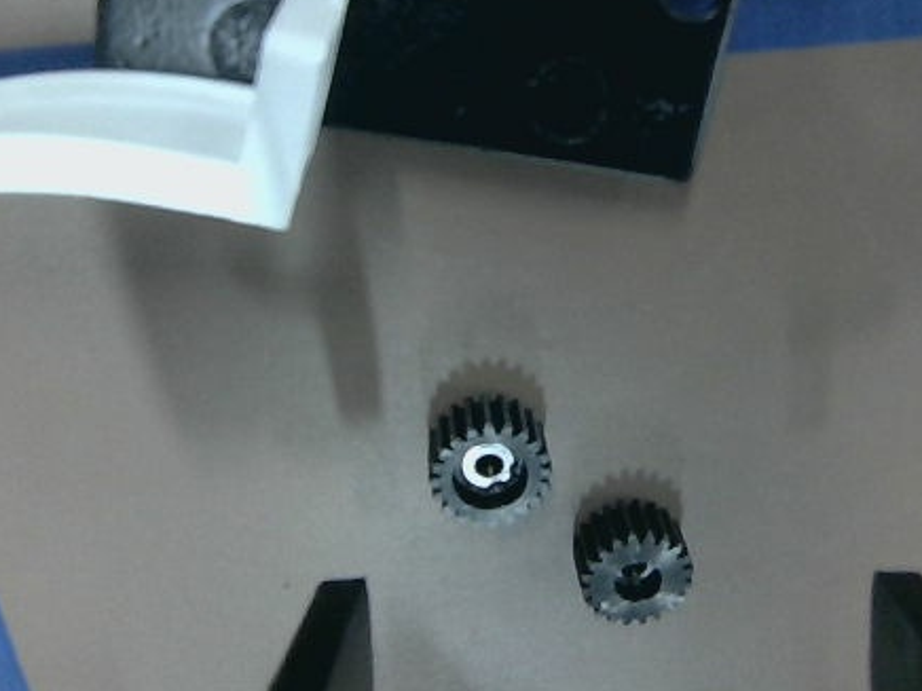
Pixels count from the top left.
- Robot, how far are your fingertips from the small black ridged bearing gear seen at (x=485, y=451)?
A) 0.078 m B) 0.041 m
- B) 0.041 m
